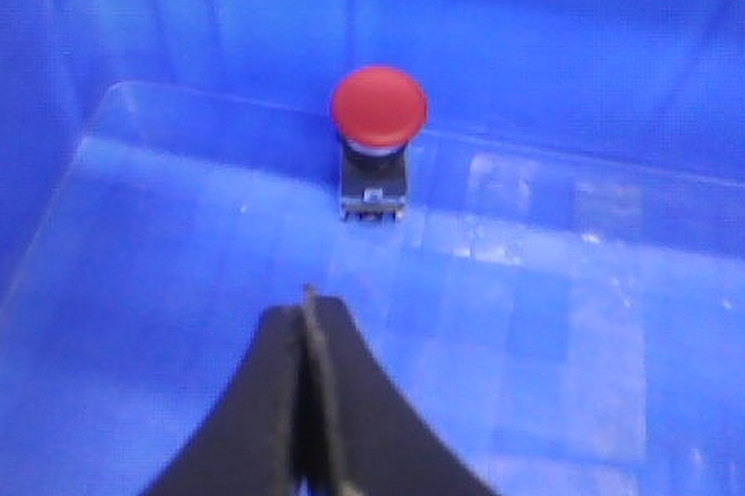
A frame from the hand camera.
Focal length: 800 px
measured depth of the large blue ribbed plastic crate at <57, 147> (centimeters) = 39.0
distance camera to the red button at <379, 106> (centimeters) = 32.1
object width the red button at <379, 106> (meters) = 0.038
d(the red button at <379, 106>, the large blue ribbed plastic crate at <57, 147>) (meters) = 0.165
